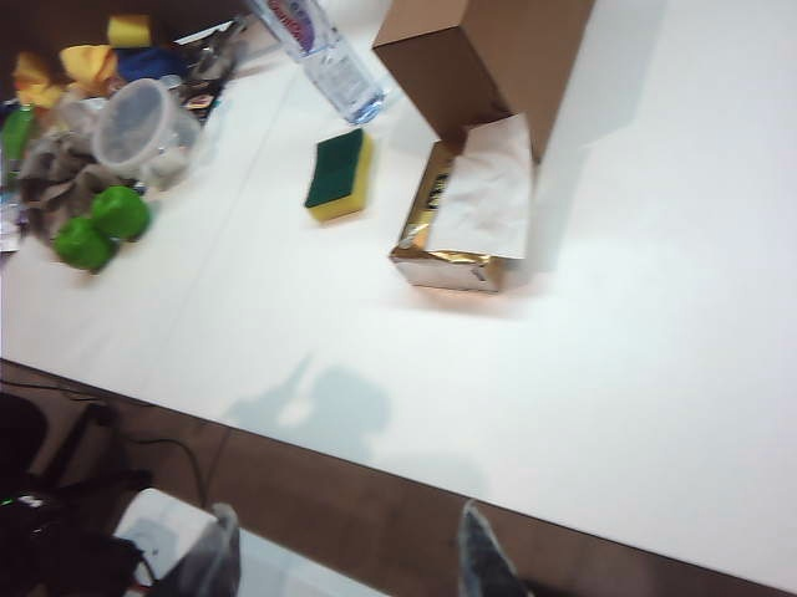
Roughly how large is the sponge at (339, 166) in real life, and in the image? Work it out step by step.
True size ≈ 10.8 cm
Endpoints: (333, 218), (344, 134)
Size in the image = √((344 - 333)² + (218 - 134)²) = 85 px
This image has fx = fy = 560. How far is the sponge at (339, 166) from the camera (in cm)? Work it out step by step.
Distance from the camera = focal length × true size / size in the image = 560 × 10.8 / 85 = 71.2 cm
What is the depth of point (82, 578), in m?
0.519
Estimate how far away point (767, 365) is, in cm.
38.2
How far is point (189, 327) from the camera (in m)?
0.738
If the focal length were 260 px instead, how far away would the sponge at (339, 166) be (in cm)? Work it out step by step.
Distance from the camera = focal length × true size / size in the image = 260 × 10.8 / 85 = 33.0 cm
